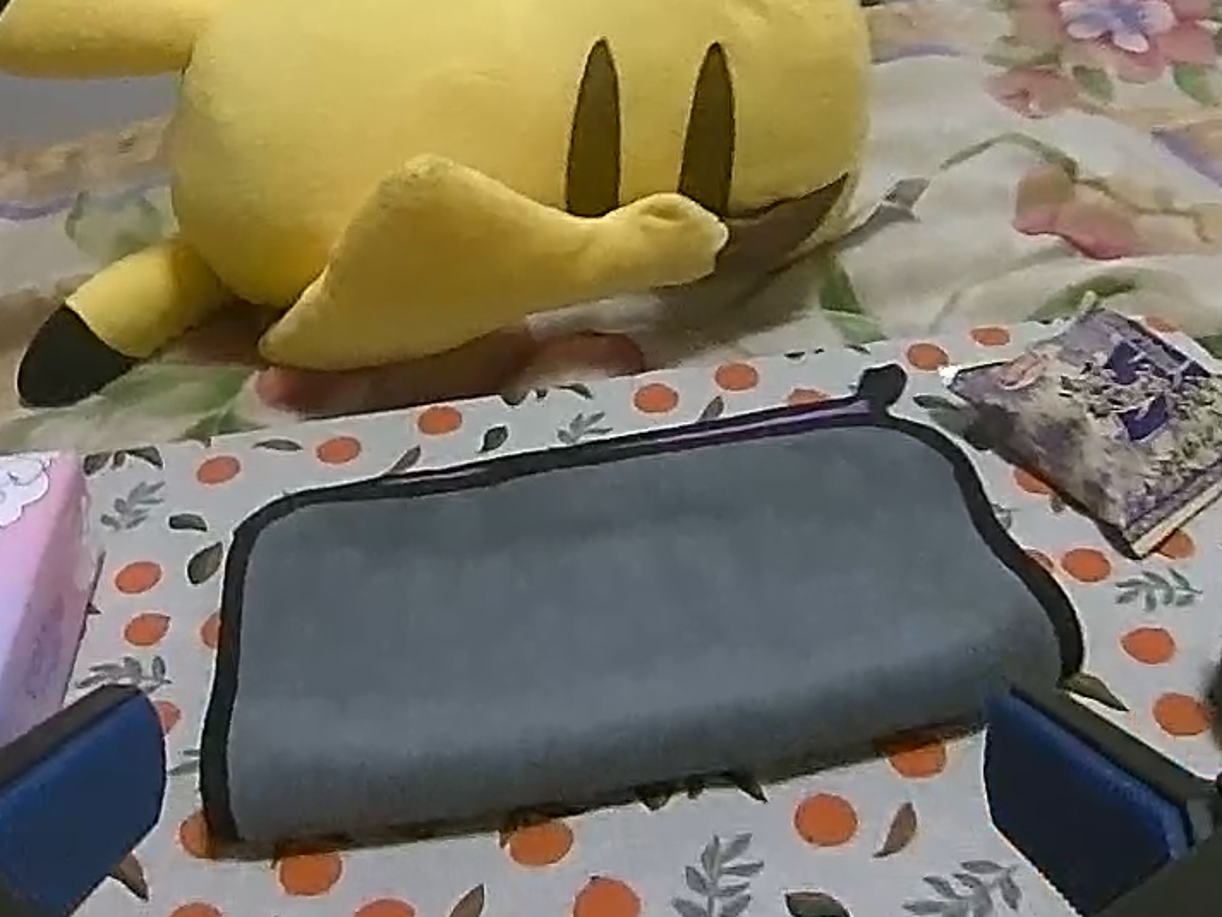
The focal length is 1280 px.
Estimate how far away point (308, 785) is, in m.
0.392
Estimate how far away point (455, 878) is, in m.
0.385
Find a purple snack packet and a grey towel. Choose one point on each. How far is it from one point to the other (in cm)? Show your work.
Purple snack packet: at (1123, 425), depth ≈ 51.5 cm
Grey towel: at (608, 613), depth ≈ 46.4 cm
Gap across the image ≈ 23.3 cm
Depth gap = 51.5 - 46.4 = 5.1 cm
Straight-line distance = √(gap across the image² + depth gap²) = √(23.3² + 5.1²) = 23.9 cm
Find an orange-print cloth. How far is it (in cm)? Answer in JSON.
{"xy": [574, 905], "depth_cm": 37.5}
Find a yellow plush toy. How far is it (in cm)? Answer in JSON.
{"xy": [505, 90], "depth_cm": 63.4}
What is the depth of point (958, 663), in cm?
41.8
